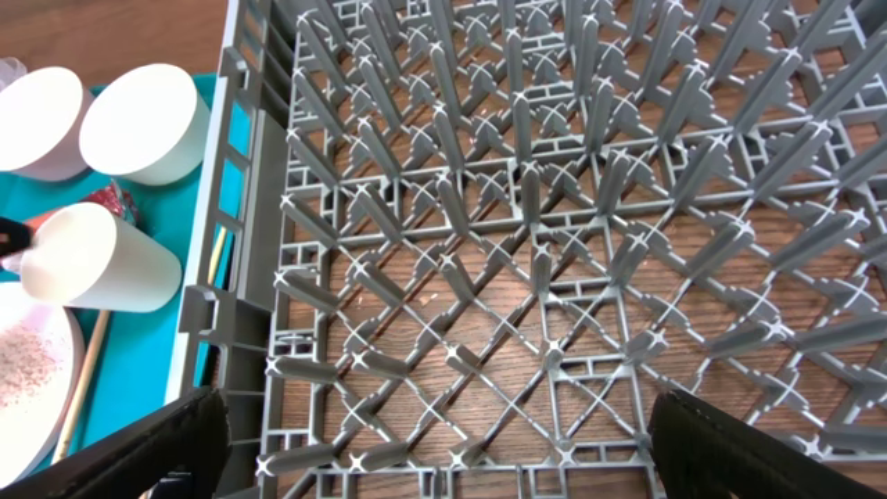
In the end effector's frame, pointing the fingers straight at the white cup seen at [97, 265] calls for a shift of 0.24 m to the left and 0.07 m down.
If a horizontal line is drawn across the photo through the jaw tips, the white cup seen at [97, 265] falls above it.
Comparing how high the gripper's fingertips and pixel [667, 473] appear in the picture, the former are higher.
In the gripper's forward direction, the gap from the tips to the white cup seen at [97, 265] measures 0.21 m.
